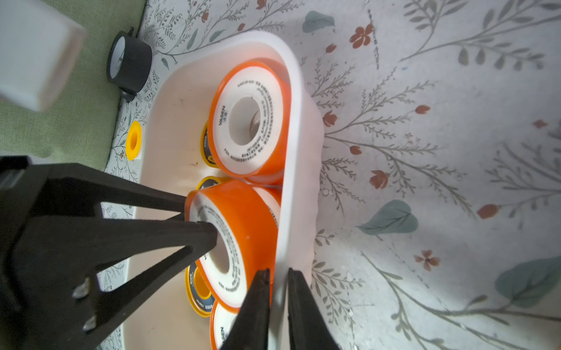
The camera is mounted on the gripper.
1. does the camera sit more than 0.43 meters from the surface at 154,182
no
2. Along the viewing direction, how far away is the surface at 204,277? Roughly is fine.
The distance from the camera to the surface at 204,277 is 0.14 meters.
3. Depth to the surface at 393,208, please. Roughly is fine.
The camera sees the surface at 393,208 at a depth of 0.12 meters.
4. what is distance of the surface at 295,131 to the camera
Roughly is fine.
The distance from the camera to the surface at 295,131 comes out to 0.10 meters.
